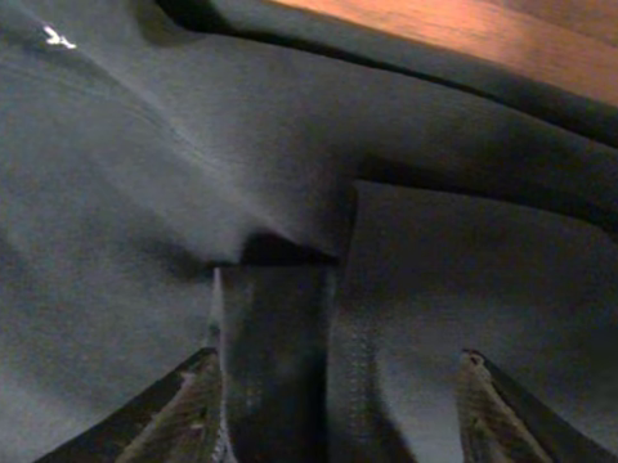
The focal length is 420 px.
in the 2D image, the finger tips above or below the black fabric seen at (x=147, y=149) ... below
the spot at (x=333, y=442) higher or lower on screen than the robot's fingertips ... lower
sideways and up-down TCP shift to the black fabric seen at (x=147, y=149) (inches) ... 2.4 to the left, 1.6 up
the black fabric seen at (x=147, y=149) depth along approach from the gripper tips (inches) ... 2.3
